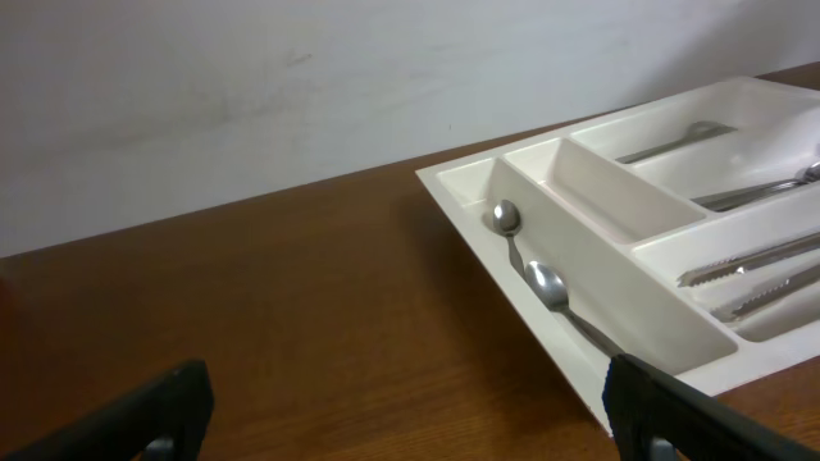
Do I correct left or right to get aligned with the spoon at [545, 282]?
Right
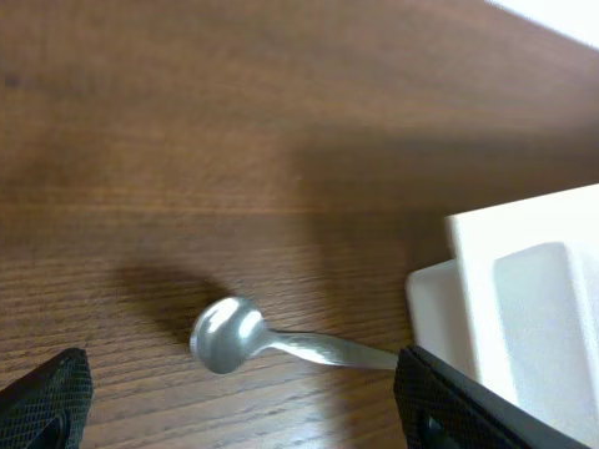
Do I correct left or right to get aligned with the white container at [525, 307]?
Right
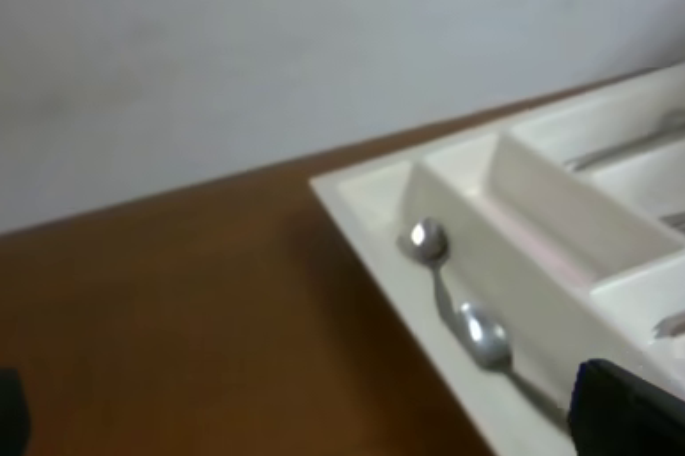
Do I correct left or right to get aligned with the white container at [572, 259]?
Right
